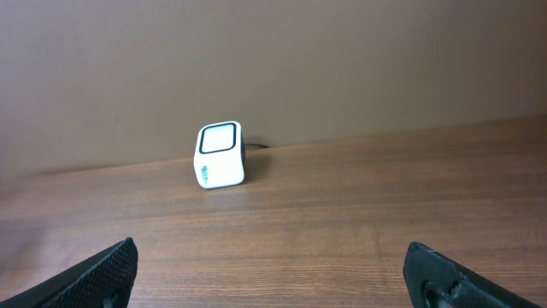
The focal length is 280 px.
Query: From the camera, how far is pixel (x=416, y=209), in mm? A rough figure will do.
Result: About 375 mm
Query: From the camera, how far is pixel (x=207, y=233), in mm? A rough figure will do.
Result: About 409 mm
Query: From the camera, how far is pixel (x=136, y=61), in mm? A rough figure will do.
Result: About 591 mm
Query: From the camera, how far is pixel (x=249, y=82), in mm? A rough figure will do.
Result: About 588 mm
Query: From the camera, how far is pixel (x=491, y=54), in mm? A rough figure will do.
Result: About 515 mm
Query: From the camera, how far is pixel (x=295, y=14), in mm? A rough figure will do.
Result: About 519 mm
